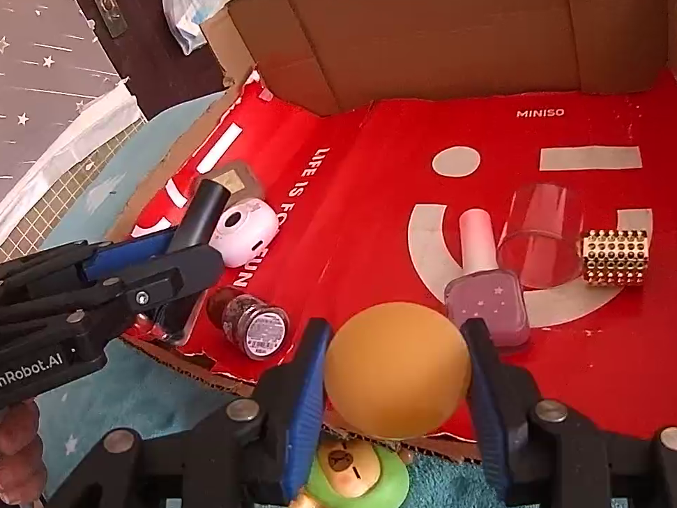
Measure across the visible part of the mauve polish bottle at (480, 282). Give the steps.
True size ≈ 3.3 cm
Endpoints: (443, 297), (511, 271)
Apparent size = √((511 − 443)² + (297 − 271)²) = 73 px
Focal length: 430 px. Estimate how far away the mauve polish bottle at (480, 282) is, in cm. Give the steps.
Distance from the camera = focal length × true size / apparent size = 430 × 3.3 / 73 = 19.4 cm
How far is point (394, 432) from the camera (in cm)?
10.3
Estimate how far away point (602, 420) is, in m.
0.141
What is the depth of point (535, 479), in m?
0.064
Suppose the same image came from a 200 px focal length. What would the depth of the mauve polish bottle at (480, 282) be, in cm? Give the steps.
Distance from the camera = focal length × true size / apparent size = 200 × 3.3 / 73 = 9.0 cm
